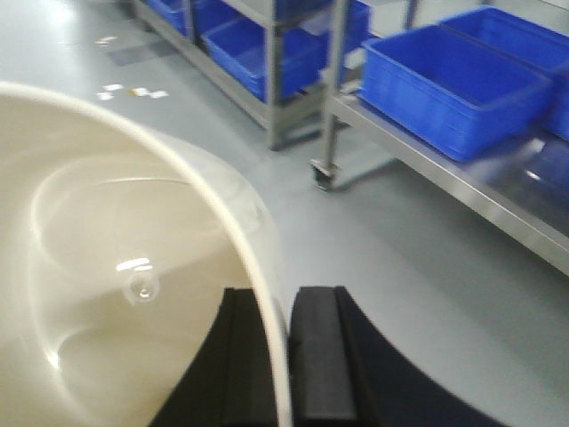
How far is the white bin near (x=107, y=266) from me, looking through this camera? Reply in plain English.
Answer: It's roughly 0.19 metres from the lens.
So is the spot at (x=190, y=313) further from the camera than 0.1 metres, would you say? Answer yes or no.
Answer: Yes
I need to know if the spot at (x=71, y=19) is closer than 4 metres to the camera. Answer yes or no.
Answer: Yes
In this image, which is closer: the spot at (x=135, y=310) or the spot at (x=133, y=65)? Reply in plain English.
Answer: the spot at (x=135, y=310)
please estimate depth for the spot at (x=114, y=43)
Reply in plain English.
Answer: It's roughly 2.43 metres from the lens.
